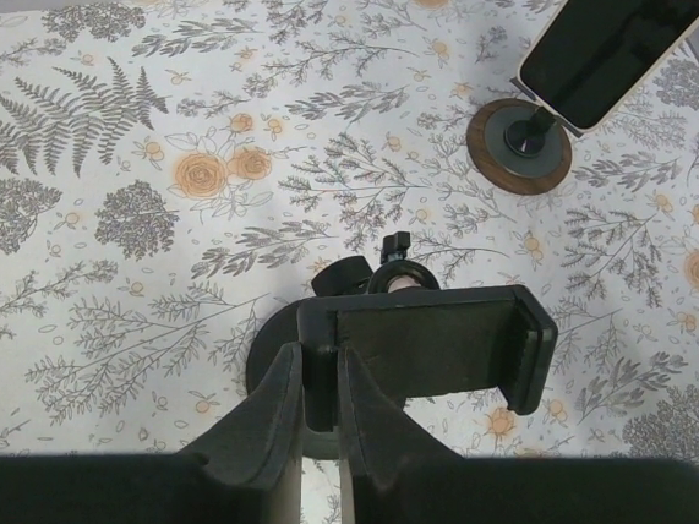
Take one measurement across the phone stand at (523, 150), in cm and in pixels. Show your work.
Physical size: about 9.3 cm
Edge pixels: (481, 108), (557, 184)
Size in the image = sqrt((557 - 481)^2 + (184 - 108)^2) = 107 px
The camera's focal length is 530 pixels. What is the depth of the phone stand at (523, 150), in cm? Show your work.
Depth = focal length * physical size / size in the image = 530 * 9.3 / 107 = 46.1 cm
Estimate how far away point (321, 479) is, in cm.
34.9
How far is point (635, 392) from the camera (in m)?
0.400
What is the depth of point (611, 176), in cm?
46.0
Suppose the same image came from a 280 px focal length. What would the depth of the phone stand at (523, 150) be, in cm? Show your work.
Depth = focal length * physical size / size in the image = 280 * 9.3 / 107 = 24.3 cm
